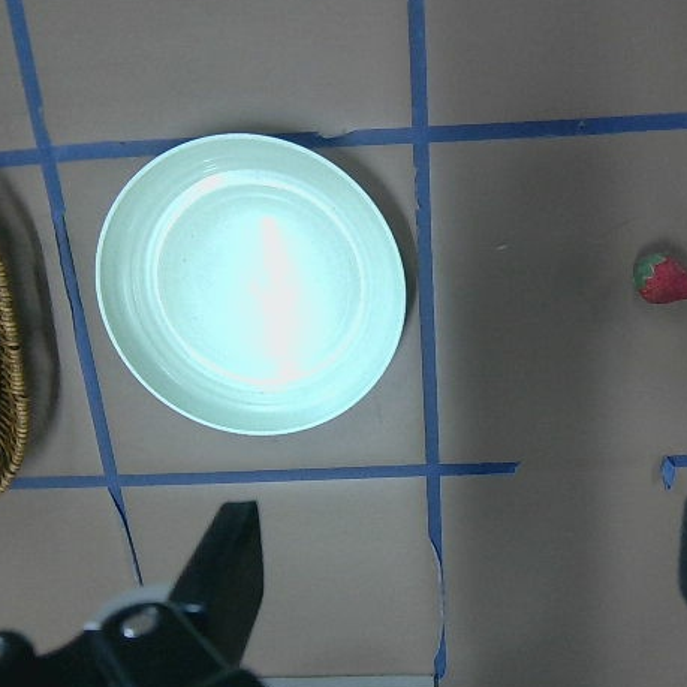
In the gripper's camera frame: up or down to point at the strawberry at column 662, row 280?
Up
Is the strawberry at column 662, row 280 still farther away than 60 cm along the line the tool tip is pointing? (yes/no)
No
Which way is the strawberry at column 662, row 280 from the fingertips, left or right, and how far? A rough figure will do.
Right 13 cm
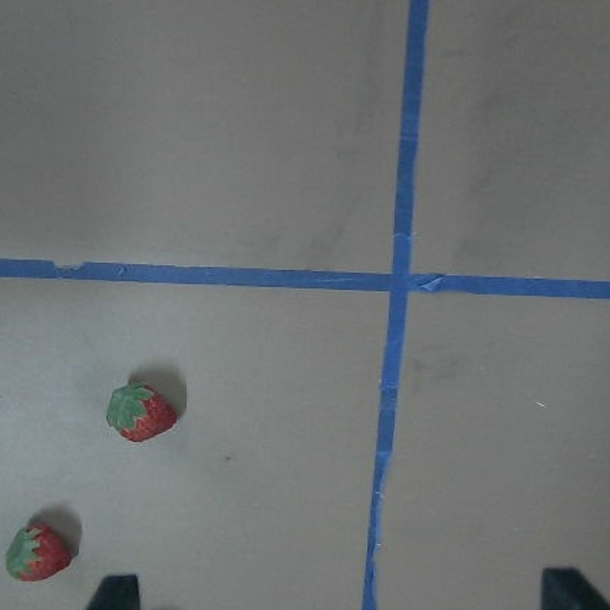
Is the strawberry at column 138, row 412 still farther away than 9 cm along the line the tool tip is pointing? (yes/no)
Yes
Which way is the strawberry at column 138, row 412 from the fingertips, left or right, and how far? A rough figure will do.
Left 9 cm
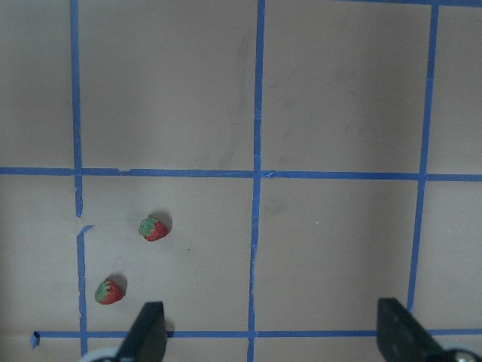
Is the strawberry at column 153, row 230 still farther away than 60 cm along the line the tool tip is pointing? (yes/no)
No
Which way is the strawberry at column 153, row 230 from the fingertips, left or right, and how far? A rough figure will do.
Left 13 cm
